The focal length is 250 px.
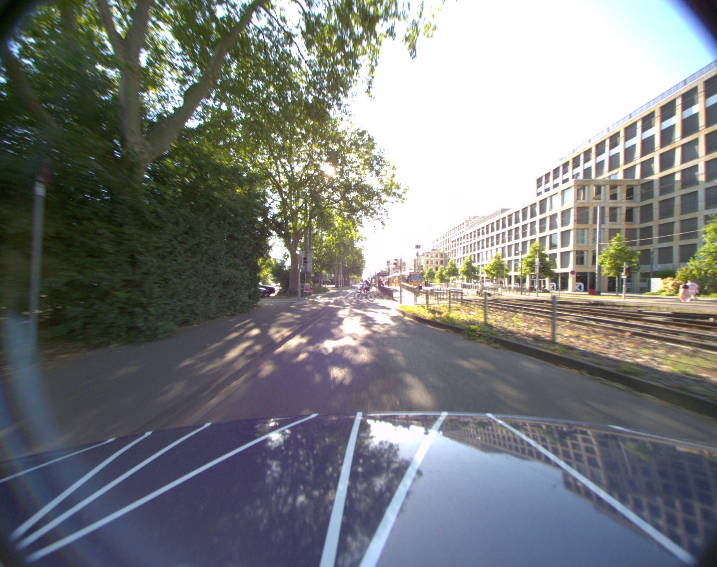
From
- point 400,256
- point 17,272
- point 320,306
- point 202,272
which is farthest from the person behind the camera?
point 400,256

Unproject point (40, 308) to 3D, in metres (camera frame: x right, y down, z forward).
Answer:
(-5.74, 0.41, 4.52)

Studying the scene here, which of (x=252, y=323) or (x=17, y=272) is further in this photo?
(x=252, y=323)

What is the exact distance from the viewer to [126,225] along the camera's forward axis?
17.6ft

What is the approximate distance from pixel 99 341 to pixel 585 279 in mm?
66637

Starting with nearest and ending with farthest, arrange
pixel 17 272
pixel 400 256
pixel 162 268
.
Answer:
pixel 17 272 < pixel 162 268 < pixel 400 256

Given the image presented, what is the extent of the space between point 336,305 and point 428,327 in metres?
8.49

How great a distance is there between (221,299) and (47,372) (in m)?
5.05

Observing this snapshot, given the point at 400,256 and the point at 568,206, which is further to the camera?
the point at 568,206

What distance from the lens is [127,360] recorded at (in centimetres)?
475

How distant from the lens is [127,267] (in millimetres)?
5679

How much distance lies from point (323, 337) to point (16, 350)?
18.9ft

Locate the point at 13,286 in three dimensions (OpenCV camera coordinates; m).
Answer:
(-5.88, 0.01, 4.28)

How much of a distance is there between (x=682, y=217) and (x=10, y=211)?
63.3 metres

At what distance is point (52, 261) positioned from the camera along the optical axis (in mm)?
4769

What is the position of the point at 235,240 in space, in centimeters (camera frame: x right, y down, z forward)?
(-464, -169, 937)

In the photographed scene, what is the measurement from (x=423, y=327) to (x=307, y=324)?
4.11m

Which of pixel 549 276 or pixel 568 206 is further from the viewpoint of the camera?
pixel 549 276

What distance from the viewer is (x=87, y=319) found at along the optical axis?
4820 millimetres

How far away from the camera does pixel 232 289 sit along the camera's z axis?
9269mm

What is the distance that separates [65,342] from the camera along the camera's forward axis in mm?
5022

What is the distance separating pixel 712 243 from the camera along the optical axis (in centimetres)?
2003

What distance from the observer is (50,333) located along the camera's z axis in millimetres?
5585
